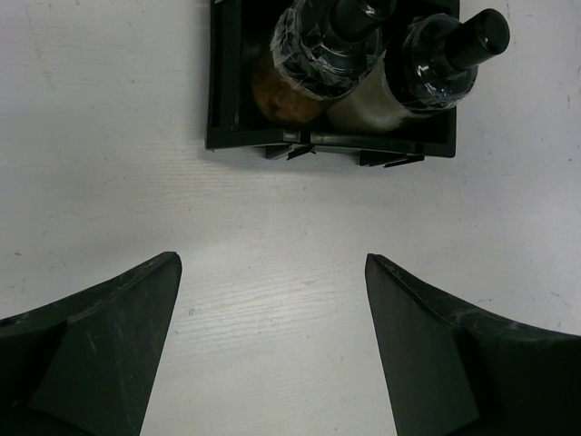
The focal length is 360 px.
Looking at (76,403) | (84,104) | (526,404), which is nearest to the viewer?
(526,404)

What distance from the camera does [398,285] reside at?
0.107 metres

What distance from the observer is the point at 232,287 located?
293 millimetres

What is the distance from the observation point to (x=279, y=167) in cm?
30.4

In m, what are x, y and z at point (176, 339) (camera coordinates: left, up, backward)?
(0.084, -0.092, -0.278)

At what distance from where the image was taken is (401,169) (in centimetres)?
34.5

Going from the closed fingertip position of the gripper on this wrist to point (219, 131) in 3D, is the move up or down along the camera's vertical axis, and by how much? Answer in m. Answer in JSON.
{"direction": "up", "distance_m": 0.079}

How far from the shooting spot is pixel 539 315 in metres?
0.409

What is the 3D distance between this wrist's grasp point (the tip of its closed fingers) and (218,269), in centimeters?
14.9

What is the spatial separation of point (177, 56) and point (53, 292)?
0.647 feet

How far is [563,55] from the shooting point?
41.7 cm

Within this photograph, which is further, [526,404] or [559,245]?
[559,245]

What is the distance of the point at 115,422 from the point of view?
9.6 cm

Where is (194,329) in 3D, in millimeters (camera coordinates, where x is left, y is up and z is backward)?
(71, -86, -283)

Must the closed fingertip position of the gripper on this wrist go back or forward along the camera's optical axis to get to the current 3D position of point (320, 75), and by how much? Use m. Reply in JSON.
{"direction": "forward", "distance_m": 0.049}

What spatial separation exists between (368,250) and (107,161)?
9.14 inches

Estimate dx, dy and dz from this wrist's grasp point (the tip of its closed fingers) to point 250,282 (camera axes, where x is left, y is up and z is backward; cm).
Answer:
(2.3, -3.4, -14.8)

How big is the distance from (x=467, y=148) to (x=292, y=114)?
21.6cm

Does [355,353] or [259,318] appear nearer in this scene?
[259,318]

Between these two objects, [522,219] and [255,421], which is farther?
[522,219]

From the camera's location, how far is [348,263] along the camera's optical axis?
0.327 m

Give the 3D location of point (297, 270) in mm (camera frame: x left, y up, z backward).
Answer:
(-12, -42, -311)

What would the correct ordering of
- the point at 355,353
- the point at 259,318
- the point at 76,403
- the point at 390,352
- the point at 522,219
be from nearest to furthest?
the point at 76,403, the point at 390,352, the point at 259,318, the point at 355,353, the point at 522,219

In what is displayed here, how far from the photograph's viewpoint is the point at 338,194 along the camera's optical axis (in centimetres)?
32.3

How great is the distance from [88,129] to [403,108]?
0.223 meters

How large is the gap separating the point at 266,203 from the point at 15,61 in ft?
0.664

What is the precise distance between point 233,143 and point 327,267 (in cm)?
14.3
